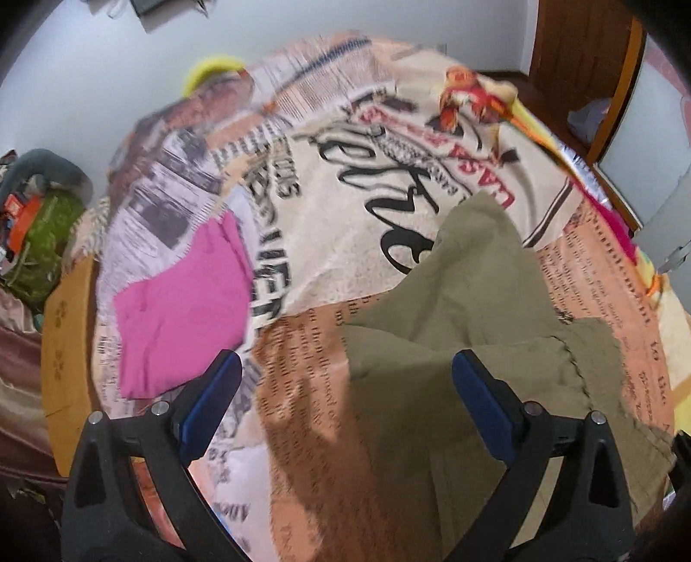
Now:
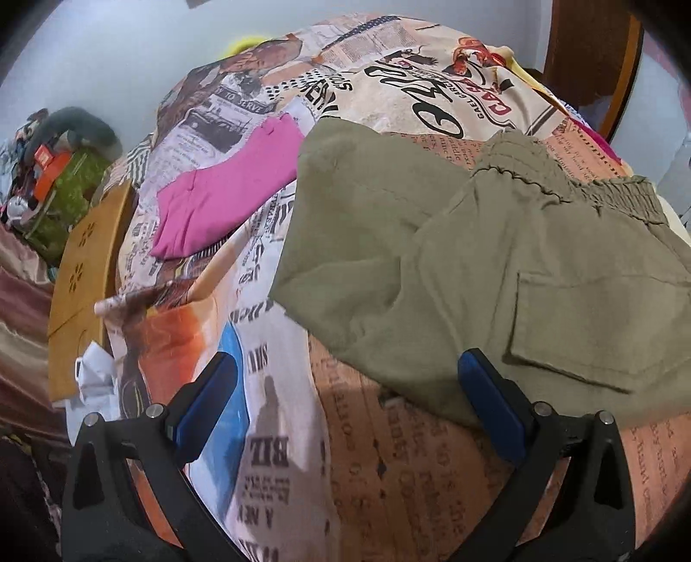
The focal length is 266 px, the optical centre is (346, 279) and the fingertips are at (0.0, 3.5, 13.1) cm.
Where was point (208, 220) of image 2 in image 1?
[165, 366]
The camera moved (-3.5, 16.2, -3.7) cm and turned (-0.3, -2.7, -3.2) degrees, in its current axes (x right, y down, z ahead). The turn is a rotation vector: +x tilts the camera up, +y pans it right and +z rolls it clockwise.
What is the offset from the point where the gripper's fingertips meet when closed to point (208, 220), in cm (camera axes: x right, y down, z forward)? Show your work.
Match in image 1: (165, 366)
Lens distortion: too large to triangulate
Depth ≈ 29.0 cm
Right of the camera ≈ -16.9 cm
Down from the camera ≈ -7.2 cm
Offset = (right, down, depth) - fingertips = (-16.9, -7.2, 29.0) - (0.0, 3.5, 13.1) = (-16.9, -10.7, 15.9) cm
Would closing now pinch that exact spot? no
